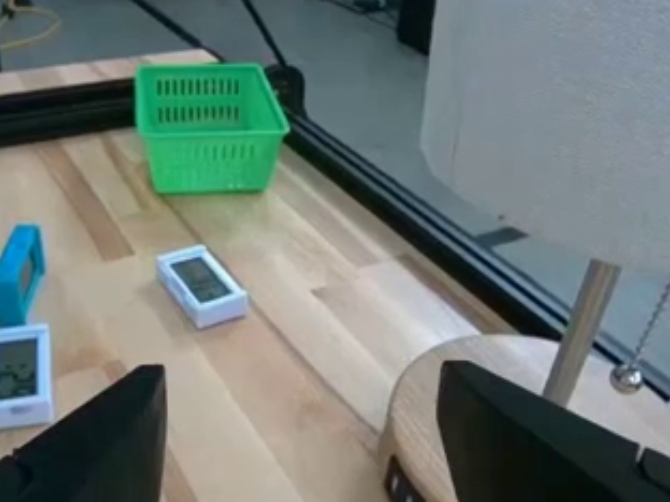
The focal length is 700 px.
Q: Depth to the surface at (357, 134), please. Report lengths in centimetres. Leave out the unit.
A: 267
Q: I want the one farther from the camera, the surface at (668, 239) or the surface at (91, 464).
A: surface at (668, 239)
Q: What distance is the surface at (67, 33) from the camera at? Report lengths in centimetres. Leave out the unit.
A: 332
